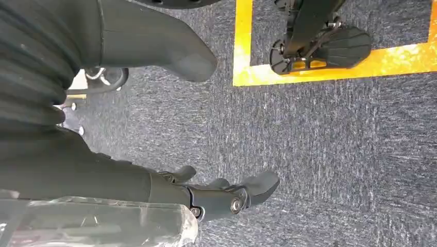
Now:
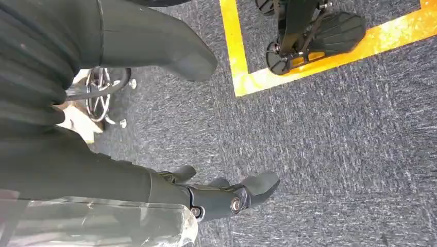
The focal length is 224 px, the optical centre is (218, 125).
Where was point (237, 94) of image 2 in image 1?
[234, 84]
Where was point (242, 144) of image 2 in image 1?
[229, 133]
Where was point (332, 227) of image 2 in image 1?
[294, 225]
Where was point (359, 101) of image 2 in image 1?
[347, 117]
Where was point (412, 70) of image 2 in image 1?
[402, 100]
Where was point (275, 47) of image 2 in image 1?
[281, 47]
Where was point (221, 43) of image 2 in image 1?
[229, 28]
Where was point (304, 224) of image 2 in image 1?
[270, 218]
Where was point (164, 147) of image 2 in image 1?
[154, 119]
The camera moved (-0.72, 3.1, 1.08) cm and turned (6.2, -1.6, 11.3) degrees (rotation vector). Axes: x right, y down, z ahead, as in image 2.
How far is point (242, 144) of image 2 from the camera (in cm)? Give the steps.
Same point in image 1: (229, 133)
Lens distortion: small
Corrected for the turn = (229, 133) rotated by (-6.2, 1.6, -11.3) degrees = (239, 154)
Shift in y = 154 − 144 = 10 px
Pixels from centre = 154 − 125 = 29 px
Depth = (focal length × move down − pixels from centre × move ahead) / shift = (224 × 3.1 − 29 × 1.08) / 10 = (694.4 − 31.32) / 10 = 663.08 / 10 = 66.3 cm
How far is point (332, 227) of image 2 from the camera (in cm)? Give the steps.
Same point in image 1: (294, 225)
Lens distortion: small
Corrected for the turn = (294, 225) rotated by (-6.2, 1.6, -11.3) degrees = (327, 238)
Shift in y = 238 − 227 = 11 px
Pixels from centre = 238 − 125 = 113 px
Depth = (focal length × move down − pixels from centre × move ahead) / shift = (224 × 3.1 − 113 × 1.08) / 11 = (694.4 − 122.04) / 11 = 572.36 / 11 = 52.0 cm
